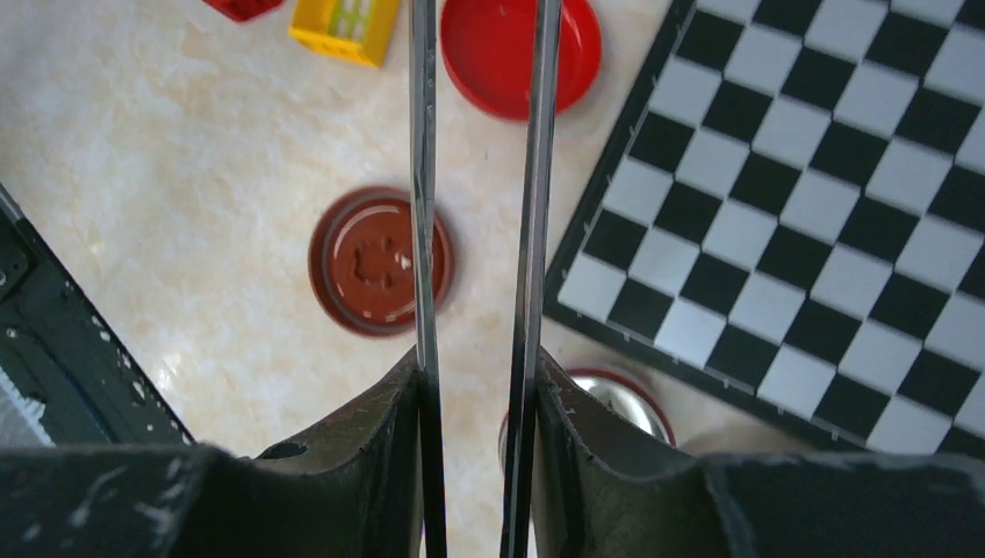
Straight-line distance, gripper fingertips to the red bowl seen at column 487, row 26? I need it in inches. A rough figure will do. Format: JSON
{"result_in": 11}

